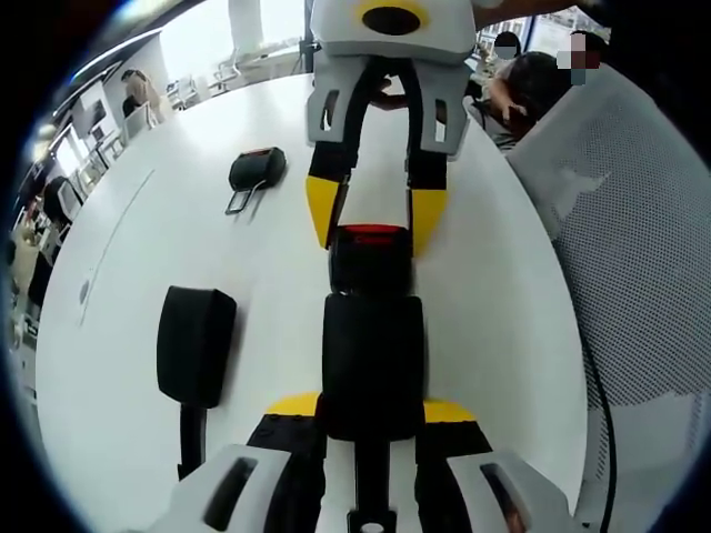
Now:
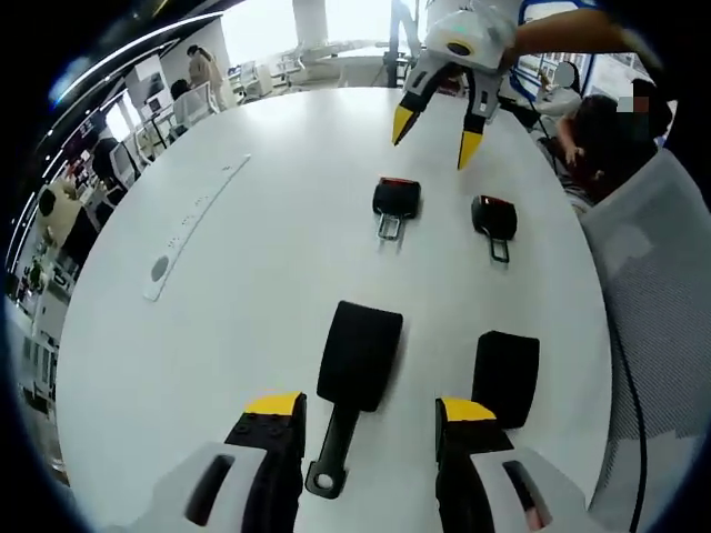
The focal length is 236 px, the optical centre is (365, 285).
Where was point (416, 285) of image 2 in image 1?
[265, 257]
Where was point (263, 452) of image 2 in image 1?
on the gripper
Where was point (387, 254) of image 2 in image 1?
[241, 230]
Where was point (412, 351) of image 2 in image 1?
[255, 335]
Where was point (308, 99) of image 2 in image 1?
[222, 100]
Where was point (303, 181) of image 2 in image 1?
[189, 178]
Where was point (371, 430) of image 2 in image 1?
[222, 431]
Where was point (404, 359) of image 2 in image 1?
[247, 346]
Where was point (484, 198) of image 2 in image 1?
hidden
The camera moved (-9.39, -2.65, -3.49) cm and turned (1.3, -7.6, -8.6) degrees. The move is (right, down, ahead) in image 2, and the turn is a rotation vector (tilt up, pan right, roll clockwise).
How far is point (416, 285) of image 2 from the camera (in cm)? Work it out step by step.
Match in image 1: (265, 257)
Lens distortion: too large to triangulate
Depth ≈ 20.7 cm
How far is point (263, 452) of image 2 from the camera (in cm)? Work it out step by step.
Match in image 1: it moves with the camera, so can't triangulate
Depth ≈ 5.7 cm
